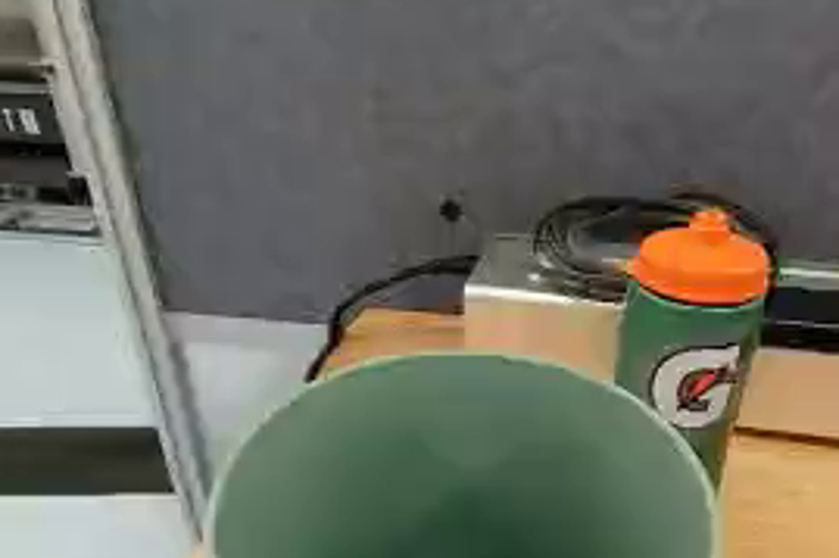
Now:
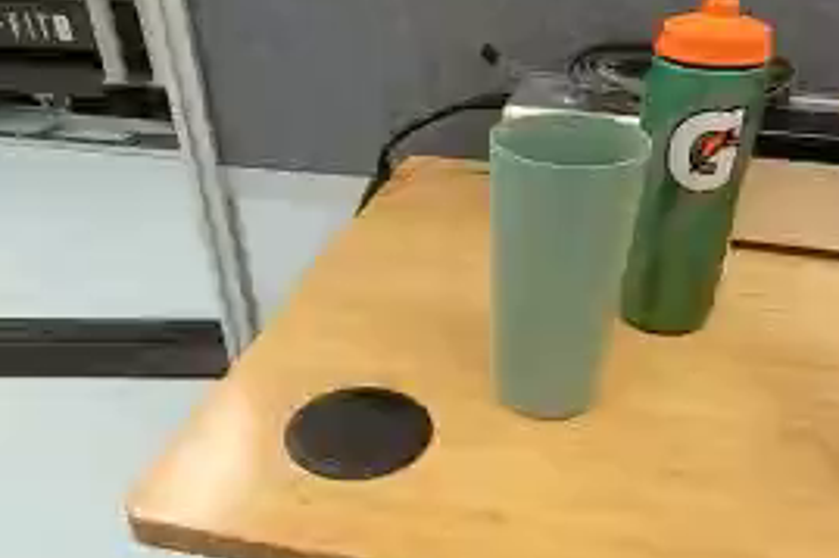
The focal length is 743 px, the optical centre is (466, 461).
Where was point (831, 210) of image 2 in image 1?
[832, 397]
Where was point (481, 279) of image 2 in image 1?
hidden
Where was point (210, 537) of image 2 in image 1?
out of view
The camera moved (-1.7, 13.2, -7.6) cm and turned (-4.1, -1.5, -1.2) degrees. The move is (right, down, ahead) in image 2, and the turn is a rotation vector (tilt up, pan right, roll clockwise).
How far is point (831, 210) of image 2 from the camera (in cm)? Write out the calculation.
Match in image 1: (832, 397)
Lens distortion: small
Without the rotation = (832, 397) rotated by (4.1, 1.5, 1.2) degrees = (862, 350)
Shift in y = 350 - 210 = 140 px
Pixels from centre = 350 - 461 = -111 px
Depth = (focal length × move down - pixels from centre × move ahead) / shift = (743 × 13.2 - (-111) × (-7.6)) / 140 = (9807.6 - 843.6) / 140 = 8964 / 140 = 64.0 cm
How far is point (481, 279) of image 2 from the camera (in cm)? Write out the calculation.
Match in image 1: hidden, so can't triangulate
Depth ≈ 63.1 cm
